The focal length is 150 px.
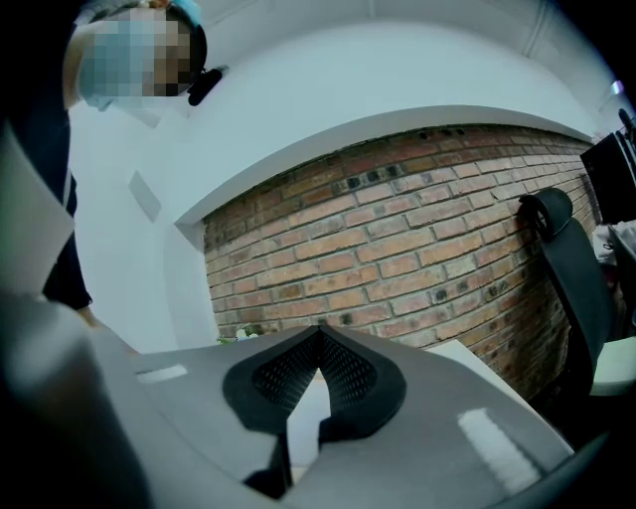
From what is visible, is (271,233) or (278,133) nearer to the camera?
(278,133)

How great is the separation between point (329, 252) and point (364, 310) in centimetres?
20.6

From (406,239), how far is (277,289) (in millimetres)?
445

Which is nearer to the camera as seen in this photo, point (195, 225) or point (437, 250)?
point (437, 250)

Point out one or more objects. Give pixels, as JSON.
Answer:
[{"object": "dark office chair", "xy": [568, 273]}]

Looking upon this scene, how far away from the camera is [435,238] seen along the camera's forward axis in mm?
380

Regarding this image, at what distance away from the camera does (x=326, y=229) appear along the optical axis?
1.556 ft

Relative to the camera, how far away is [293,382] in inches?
2.71

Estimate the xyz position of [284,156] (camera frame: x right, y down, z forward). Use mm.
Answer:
(-110, -293, 410)

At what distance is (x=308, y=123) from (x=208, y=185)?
0.409 metres

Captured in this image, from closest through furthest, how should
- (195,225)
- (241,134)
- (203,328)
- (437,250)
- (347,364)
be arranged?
(347,364) → (437,250) → (241,134) → (203,328) → (195,225)

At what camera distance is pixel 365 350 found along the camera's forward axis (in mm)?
64

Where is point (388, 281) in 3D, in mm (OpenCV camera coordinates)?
(195, 87, 408)

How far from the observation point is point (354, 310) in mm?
424

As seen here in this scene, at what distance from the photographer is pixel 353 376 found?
0.060m

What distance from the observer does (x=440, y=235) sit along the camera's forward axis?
0.375 m

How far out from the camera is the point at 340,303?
43.8cm

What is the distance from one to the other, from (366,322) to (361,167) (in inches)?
19.59
